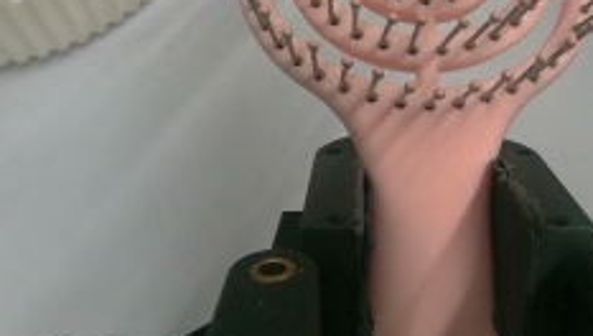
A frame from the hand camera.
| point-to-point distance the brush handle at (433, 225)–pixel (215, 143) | 13 centimeters |
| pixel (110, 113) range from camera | 20 centimeters |
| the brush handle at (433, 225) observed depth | 8 centimeters |
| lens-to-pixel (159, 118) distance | 20 centimeters |
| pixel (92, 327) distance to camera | 17 centimeters |
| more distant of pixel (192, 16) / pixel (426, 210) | Pixel (192, 16) |
